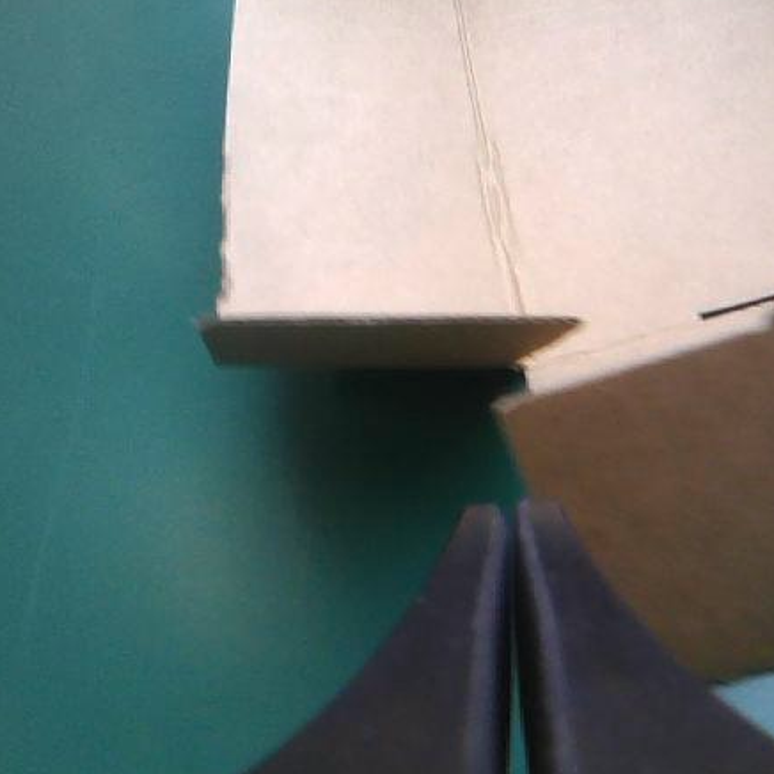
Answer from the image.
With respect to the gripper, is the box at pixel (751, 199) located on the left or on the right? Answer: right
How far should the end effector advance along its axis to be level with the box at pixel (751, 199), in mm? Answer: 206
